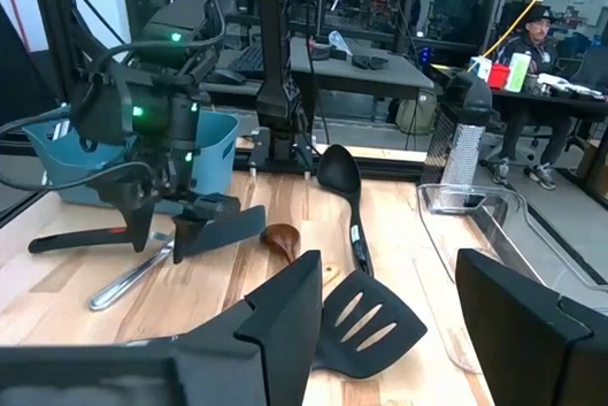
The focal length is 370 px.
Along the tool's pointing axis, how far past the tip is the silvery metal handle @ (112, 292) in cm? Digits only.
26.7
If the end effector should aim straight at the silvery metal handle @ (112, 292), what in-plane move is needed in cm?
30.0 to the left, 19.6 down
